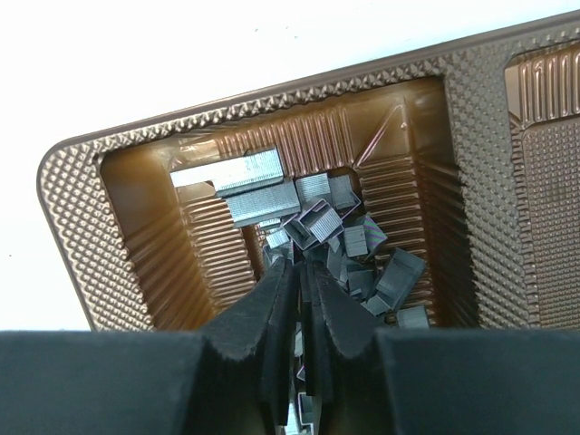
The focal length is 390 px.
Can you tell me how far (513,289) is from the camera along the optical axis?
110mm

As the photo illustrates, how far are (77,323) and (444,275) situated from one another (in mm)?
157

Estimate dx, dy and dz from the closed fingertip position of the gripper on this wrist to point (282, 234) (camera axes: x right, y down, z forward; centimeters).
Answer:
(-0.6, -1.2, 0.1)

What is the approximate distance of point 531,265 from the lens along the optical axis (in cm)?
15.1

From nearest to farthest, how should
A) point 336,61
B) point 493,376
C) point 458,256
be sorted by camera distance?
point 493,376, point 458,256, point 336,61

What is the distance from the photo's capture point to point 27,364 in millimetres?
32

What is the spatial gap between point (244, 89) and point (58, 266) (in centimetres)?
11.0

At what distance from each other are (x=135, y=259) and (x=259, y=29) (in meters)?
0.091

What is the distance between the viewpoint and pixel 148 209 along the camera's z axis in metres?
0.128

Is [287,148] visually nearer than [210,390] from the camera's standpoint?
No

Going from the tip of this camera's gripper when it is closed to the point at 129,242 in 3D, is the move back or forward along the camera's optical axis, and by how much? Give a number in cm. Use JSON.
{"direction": "back", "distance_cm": 3.4}

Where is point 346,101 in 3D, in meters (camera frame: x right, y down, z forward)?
(0.020, -0.041, 0.137)

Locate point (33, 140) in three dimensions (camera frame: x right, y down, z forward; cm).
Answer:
(-10.1, -3.1, 15.7)

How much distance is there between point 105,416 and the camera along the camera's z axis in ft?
0.097

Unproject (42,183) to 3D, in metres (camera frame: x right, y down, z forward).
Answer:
(-0.068, -0.009, 0.110)

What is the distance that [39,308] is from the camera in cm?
17.7

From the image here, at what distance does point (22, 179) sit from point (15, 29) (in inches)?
2.22

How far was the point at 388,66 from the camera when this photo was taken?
0.098m

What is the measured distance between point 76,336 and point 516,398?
36mm

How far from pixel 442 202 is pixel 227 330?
0.080m

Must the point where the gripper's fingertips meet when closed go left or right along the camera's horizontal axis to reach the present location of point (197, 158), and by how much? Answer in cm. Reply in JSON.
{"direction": "left", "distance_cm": 3.8}

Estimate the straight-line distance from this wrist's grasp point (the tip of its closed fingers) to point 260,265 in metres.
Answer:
0.019

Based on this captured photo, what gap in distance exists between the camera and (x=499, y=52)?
95mm

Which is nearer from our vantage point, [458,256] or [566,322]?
[458,256]

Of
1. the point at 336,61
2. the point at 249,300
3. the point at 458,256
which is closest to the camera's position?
the point at 249,300

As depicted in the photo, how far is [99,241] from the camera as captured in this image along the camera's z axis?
0.114m
